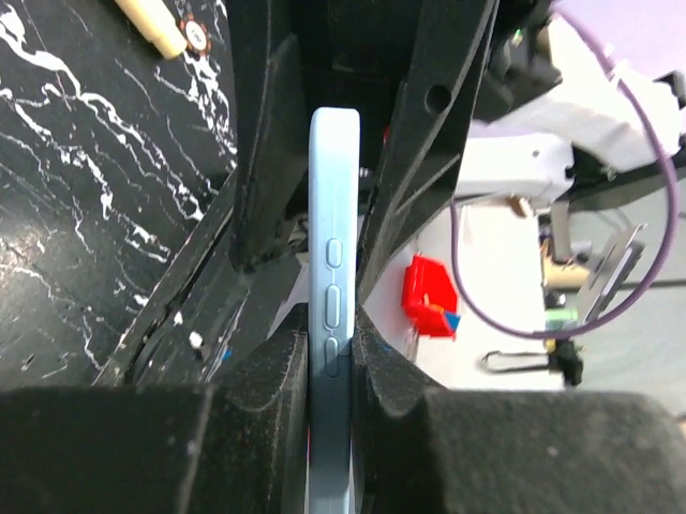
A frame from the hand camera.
the point at (636, 174) z distance from camera - 38.3 centimeters
the point at (134, 329) camera distance - 34.0 centimeters
the point at (553, 360) depth estimate - 219.1 centimeters
the point at (164, 50) farther than the point at (357, 157) by - 27.8 centimeters
real distance the point at (553, 360) to the point at (468, 354) - 42.8 centimeters
the point at (587, 387) depth estimate - 223.4 centimeters
camera-to-point at (468, 354) distance - 233.7 centimeters
